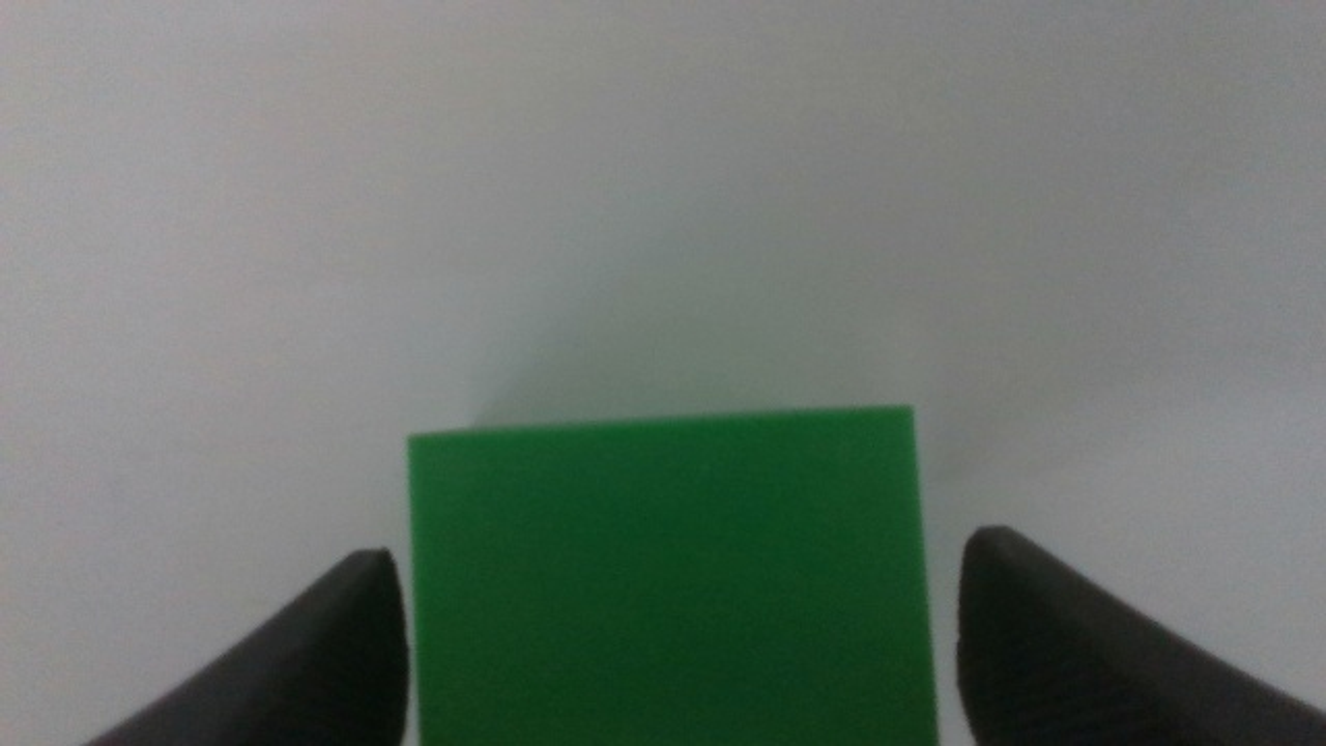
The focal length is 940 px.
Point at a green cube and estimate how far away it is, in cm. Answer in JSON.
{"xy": [664, 570], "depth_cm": 10.4}
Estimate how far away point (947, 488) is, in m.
0.158
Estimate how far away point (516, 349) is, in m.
0.154
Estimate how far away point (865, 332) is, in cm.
15.9
